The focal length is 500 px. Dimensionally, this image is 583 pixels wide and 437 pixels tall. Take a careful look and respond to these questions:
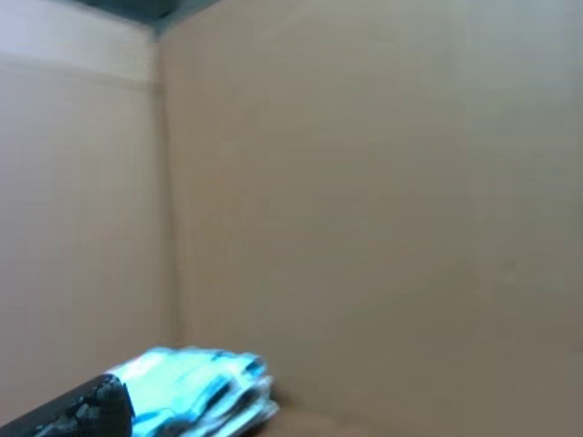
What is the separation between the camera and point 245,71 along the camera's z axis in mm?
961

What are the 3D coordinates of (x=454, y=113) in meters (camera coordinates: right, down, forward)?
(0.226, -0.146, 0.665)

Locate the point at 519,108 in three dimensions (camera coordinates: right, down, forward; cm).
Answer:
(29.1, -14.1, 60.4)

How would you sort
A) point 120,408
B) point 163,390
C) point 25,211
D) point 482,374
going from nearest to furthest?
point 120,408, point 482,374, point 163,390, point 25,211

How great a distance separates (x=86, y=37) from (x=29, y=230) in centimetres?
40.3

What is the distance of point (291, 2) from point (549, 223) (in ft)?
1.89

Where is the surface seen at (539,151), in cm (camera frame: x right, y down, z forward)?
(31.1, -8.4, 58.9)

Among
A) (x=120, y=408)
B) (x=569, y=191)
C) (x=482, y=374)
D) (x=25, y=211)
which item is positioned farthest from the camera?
(x=25, y=211)

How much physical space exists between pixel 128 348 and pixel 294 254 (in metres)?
0.46

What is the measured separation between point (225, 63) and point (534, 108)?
0.61 metres

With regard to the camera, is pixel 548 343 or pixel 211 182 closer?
pixel 548 343

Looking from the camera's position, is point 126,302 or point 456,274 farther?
point 126,302

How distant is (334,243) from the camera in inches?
32.41

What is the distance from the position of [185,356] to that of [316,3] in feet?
2.14

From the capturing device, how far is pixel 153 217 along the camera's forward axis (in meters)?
1.15

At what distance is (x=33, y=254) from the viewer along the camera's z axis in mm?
991

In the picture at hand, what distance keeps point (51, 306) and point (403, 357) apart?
26.53 inches

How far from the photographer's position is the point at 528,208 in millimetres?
602

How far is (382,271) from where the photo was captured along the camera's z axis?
29.95 inches

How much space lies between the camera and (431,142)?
69.1cm

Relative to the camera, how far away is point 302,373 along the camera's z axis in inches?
35.04

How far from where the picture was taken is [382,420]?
2.534 feet

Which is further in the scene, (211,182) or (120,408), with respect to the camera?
(211,182)
